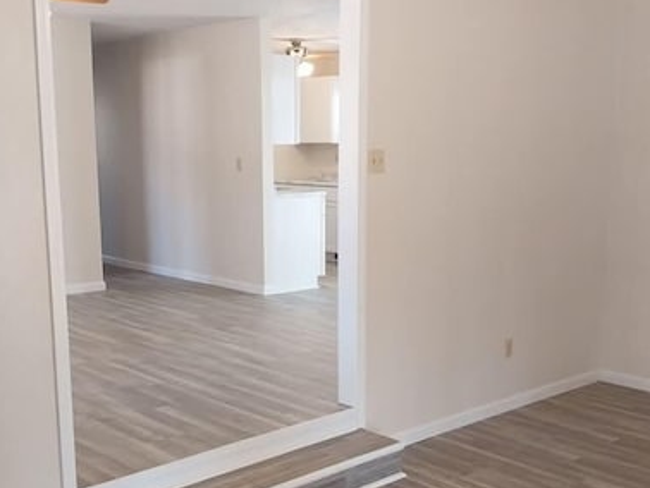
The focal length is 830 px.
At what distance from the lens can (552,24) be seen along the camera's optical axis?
472 centimetres

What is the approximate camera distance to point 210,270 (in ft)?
26.1

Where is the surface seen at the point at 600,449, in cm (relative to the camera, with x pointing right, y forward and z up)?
(140, 415, -104)

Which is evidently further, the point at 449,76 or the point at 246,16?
the point at 246,16

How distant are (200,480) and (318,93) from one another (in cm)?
696

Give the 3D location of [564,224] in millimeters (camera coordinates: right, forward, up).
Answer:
(1423, 4948, 114)

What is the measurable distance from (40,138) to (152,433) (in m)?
1.61

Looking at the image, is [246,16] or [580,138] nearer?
[580,138]

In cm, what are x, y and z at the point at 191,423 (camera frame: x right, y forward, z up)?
(-65, 397, -87)

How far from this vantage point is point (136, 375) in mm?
4851

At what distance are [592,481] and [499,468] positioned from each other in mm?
422

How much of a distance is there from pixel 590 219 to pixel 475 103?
129 cm

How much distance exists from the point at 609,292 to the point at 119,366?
10.2ft

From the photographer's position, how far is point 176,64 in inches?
319

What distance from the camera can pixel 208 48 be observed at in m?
7.71

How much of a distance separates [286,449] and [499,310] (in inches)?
62.8

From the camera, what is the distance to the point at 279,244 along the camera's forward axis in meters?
7.52

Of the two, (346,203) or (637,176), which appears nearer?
(346,203)

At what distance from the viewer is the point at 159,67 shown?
8.32 metres

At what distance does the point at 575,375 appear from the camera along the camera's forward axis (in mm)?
5184

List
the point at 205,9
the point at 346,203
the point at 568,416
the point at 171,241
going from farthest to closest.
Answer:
the point at 171,241, the point at 205,9, the point at 568,416, the point at 346,203

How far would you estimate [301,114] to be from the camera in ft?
32.5

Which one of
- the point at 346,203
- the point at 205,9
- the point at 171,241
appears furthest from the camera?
the point at 171,241
